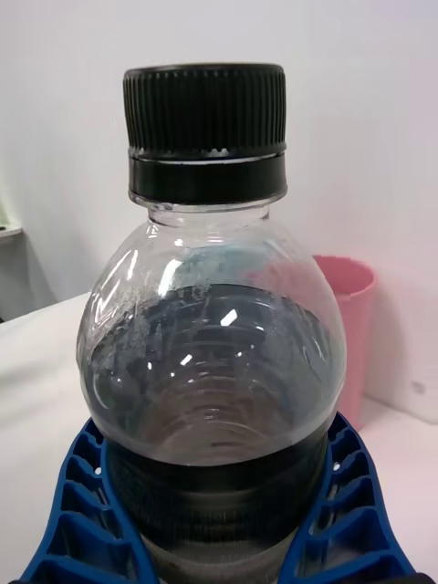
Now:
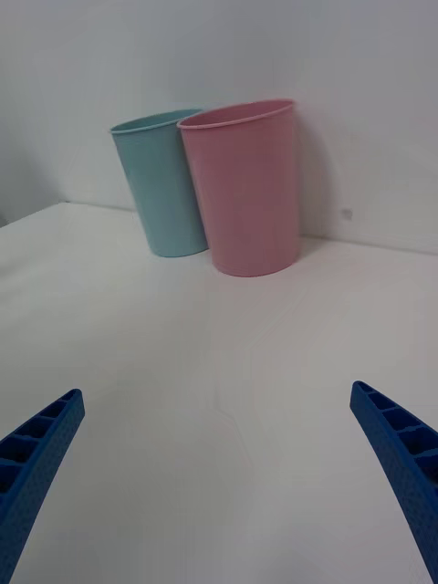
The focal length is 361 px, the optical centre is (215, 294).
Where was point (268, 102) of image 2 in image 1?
[342, 259]
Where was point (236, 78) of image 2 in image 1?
[309, 226]
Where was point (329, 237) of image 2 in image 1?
[396, 407]
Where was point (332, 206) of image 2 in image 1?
[402, 375]
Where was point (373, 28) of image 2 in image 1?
out of view
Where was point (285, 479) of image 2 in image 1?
out of view
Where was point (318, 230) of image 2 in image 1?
[380, 393]
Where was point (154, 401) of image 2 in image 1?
out of view
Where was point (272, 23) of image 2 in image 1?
[356, 188]
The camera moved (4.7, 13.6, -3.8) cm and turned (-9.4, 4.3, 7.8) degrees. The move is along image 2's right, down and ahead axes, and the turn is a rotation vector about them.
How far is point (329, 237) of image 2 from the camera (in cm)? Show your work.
Same point in image 1: (396, 407)
Lens distortion: small
With the camera's turn undone = (396, 407) rotated by (9.4, -4.3, -7.8) degrees = (367, 320)
Parallax in y = 320 - 237 = 83 px
Pixels from centre = 320 - 294 = 26 px
Depth = (focal length × move down - pixels from centre × move ahead) / parallax = (361 × 13.6 - 26 × (-3.8)) / 83 = (4909.6 - (-98.8)) / 83 = 5008.4 / 83 = 60.3 cm
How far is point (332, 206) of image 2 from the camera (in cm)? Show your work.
Same point in image 1: (402, 375)
Lens distortion: small
With the camera's turn undone = (402, 375) rotated by (9.4, -4.3, -7.8) degrees = (371, 290)
Parallax in y = 290 - 206 = 84 px
Pixels from centre = 290 - 294 = -4 px
Depth = (focal length × move down - pixels from centre × move ahead) / parallax = (361 × 13.6 - (-4) × (-3.8)) / 84 = (4909.6 - 15.2) / 84 = 4894.4 / 84 = 58.3 cm
